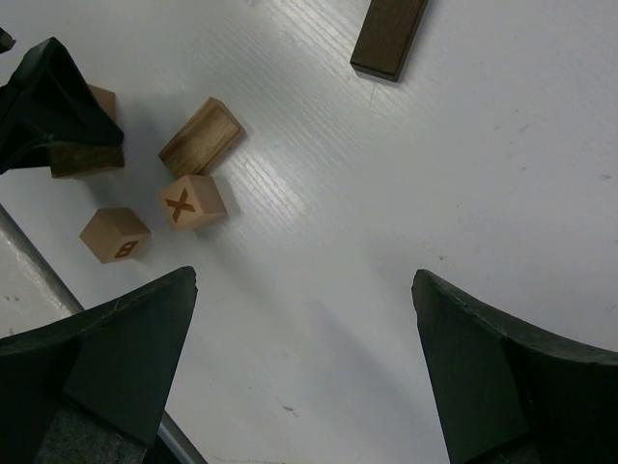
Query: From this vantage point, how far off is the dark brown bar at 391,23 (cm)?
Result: 22.0 cm
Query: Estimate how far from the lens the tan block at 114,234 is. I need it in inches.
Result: 10.7 in
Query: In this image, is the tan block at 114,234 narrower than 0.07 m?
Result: yes
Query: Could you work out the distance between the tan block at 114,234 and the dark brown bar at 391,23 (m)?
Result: 0.233 m
